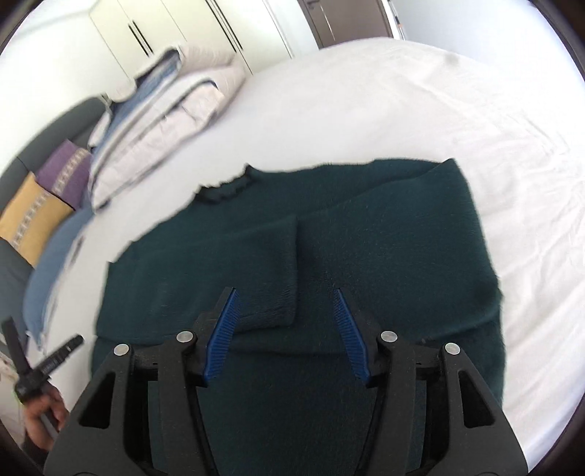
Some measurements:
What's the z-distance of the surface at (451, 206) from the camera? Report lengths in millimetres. 163 mm.
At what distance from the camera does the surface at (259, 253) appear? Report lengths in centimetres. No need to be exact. 20 cm.
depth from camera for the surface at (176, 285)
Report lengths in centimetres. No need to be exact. 22 cm.
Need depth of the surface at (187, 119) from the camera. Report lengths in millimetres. 533 mm.
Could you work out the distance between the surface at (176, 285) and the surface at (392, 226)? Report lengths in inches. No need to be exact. 9 in.
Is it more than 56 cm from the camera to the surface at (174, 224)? No.
